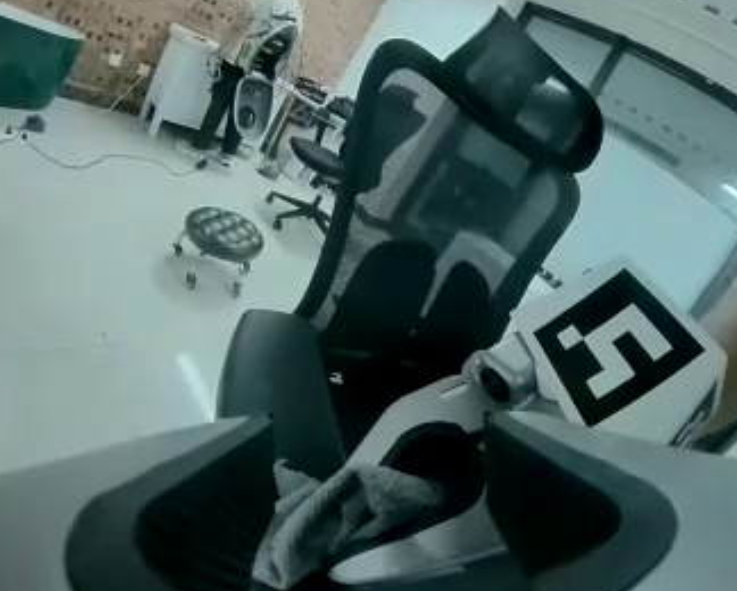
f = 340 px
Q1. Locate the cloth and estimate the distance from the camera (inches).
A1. (312, 514), 5.8 inches

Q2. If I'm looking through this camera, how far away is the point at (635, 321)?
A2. Roughly 4.7 inches.

